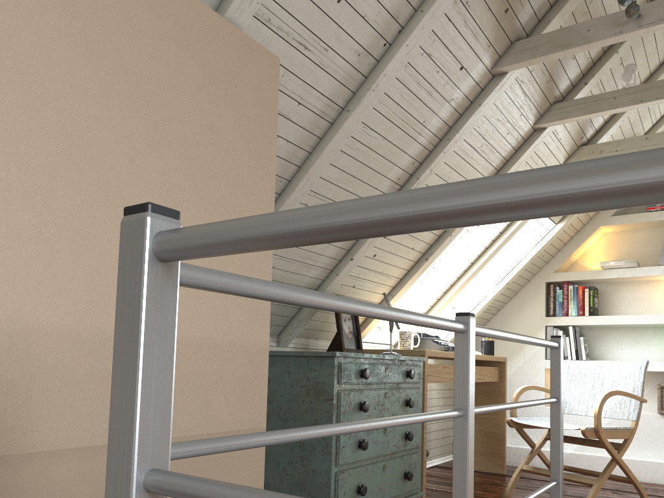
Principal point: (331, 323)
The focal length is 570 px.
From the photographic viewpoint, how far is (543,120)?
8.83 feet

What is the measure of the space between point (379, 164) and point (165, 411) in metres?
1.99

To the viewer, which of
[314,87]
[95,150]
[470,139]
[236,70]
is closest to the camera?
[95,150]

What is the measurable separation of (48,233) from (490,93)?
185 centimetres

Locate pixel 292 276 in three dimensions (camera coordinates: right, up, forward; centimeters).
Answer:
(-17, 20, 248)

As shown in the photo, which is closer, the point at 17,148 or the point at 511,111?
the point at 17,148

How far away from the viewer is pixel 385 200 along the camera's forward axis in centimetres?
30

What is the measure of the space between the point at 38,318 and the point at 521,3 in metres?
1.96

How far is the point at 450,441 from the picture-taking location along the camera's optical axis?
4.51 meters

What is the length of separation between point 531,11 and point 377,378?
60.0 inches

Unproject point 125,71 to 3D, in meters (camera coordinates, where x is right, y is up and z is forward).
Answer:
(-0.42, 0.51, 1.15)

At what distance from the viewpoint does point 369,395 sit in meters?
2.38

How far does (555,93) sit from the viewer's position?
8.58ft

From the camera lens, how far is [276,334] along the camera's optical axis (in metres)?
2.77

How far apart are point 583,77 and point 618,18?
27.8 inches

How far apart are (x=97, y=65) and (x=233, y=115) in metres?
0.37

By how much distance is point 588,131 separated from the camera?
3.09m

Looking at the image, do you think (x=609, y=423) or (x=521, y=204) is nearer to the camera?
(x=521, y=204)

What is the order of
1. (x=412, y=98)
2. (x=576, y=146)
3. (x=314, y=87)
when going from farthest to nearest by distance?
(x=576, y=146)
(x=412, y=98)
(x=314, y=87)

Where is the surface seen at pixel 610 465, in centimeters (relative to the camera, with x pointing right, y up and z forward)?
(139, -71, 285)

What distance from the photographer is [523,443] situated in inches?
170

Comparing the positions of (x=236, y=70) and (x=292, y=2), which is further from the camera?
(x=292, y=2)

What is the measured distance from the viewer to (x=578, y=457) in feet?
13.2
